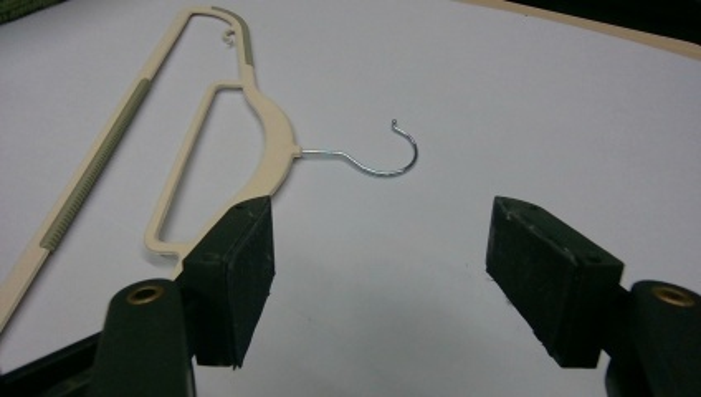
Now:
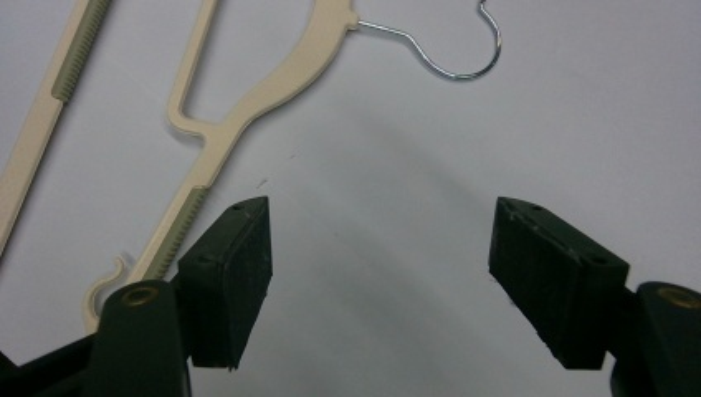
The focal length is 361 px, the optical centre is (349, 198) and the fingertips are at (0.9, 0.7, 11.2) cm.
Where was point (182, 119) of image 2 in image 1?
[158, 244]
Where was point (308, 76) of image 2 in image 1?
[265, 194]
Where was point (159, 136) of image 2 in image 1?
[135, 264]
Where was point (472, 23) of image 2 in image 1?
[390, 139]
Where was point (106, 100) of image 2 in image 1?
[89, 242]
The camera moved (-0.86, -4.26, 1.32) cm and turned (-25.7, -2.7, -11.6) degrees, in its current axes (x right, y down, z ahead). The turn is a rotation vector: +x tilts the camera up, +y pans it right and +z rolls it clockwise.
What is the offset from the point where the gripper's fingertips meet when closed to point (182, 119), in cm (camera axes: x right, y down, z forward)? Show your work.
Same point in image 1: (158, 244)
Lens distortion: small
Without the rotation = (158, 244) rotated by (25.7, 2.7, 11.6) degrees = (178, 39)
Shift in y = 39 - 119 = -80 px
Pixels from centre = 39 - 198 = -159 px
Depth = (focal length × move down - pixels from centre × move ahead) / shift = (361 × (-4.26) - (-159) × 1.32) / (-80) = (-1537.86 - (-209.88)) / (-80) = -1327.98 / (-80) = 16.6 cm
Right of the camera = (x - centre x) × depth / focal length = (182 - 349) × 16.6 / 361 = -7.7 cm
Down from the camera = (y - centre y) × depth / focal length = (119 - 198) × 16.6 / 361 = -3.6 cm
From the fingertips = (right, down, depth) - fingertips = (-7.7, -3.6, 16.6) - (0.9, 0.7, 11.2) = (-8.6, -4.3, 5.4) cm
Is that point where the fingertips would close? no
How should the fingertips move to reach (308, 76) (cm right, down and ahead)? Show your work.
Same point in image 1: (265, 194)
Lens distortion: small
Without the rotation = (265, 194) rotated by (25.7, 2.7, 11.6) degrees = (294, 3)
Shift in y = 3 - 76 = -73 px
Pixels from centre = 3 - 198 = -195 px
Depth = (focal length × move down - pixels from centre × move ahead) / shift = (361 × (-4.26) - (-195) × 1.32) / (-73) = (-1537.86 - (-257.4)) / (-73) = -1280.46 / (-73) = 17.5 cm
Right of the camera = (x - centre x) × depth / focal length = (308 - 349) × 17.5 / 361 = -2.0 cm
Down from the camera = (y - centre y) × depth / focal length = (76 - 198) × 17.5 / 361 = -5.9 cm
From the fingertips = (right, down, depth) - fingertips = (-2.0, -5.9, 17.5) - (0.9, 0.7, 11.2) = (-2.9, -6.6, 6.3) cm
Is that point where the fingertips would close? no
